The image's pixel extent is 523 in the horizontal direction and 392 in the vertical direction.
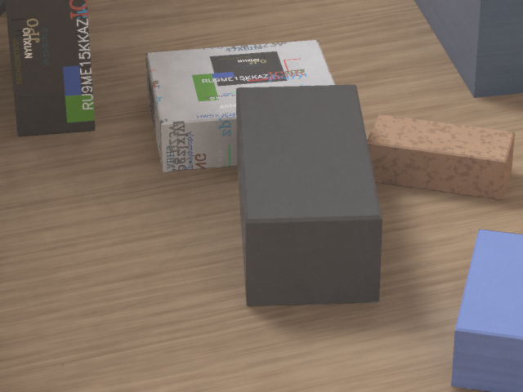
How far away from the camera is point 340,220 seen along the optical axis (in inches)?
27.10

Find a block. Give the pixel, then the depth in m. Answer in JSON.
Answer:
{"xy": [306, 197], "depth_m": 0.701}

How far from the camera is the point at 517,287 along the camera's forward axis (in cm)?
67.2

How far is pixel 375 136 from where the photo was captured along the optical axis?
785mm

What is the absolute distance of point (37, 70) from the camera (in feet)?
2.659

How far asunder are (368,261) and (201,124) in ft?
0.423

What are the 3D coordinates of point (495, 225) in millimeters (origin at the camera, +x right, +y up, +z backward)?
(104, -13, -761)

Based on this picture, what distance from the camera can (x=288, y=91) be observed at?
0.777 meters

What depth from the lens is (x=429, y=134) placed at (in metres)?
0.786

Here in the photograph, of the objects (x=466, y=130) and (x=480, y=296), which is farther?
(x=466, y=130)

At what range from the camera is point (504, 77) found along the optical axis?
0.856 m

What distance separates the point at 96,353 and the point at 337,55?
27.4 centimetres

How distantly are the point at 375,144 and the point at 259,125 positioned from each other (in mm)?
61

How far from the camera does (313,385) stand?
0.666m

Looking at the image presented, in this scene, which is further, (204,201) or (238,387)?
(204,201)

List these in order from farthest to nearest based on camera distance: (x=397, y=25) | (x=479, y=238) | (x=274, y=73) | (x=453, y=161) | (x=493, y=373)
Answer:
(x=397, y=25) → (x=274, y=73) → (x=453, y=161) → (x=479, y=238) → (x=493, y=373)

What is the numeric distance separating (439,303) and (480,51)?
0.180 metres

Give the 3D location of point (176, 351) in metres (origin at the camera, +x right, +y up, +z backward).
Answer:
(-0.034, -0.062, -0.685)
